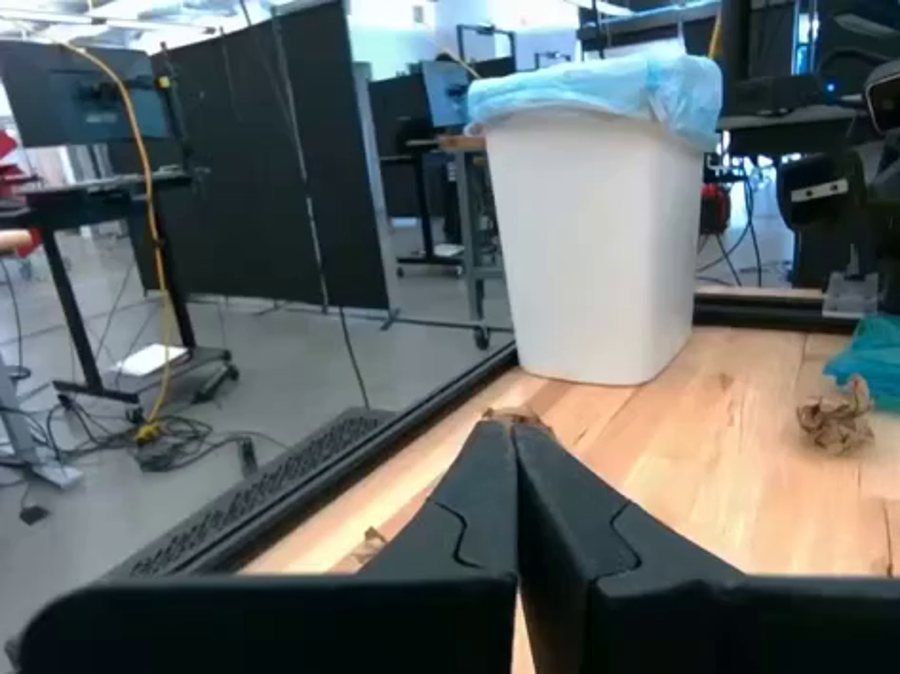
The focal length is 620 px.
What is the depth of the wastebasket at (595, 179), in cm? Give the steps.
Physical span ≈ 28.5 cm
Opposite edges: (595, 63), (595, 381)
Span in pixels = 381 - 63 = 318 px
Distance from the camera = focal length · physical span / span in pixels = 620 · 28.5 / 318 = 55.6 cm
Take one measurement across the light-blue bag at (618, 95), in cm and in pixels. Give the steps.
Physical span ≈ 22.9 cm
Opposite edges: (473, 85), (720, 103)
Span in pixels = √((720 - 473)² + (103 - 85)²) = 248 px
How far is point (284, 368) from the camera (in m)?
3.06
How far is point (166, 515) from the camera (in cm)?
190.8
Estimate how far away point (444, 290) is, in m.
4.20
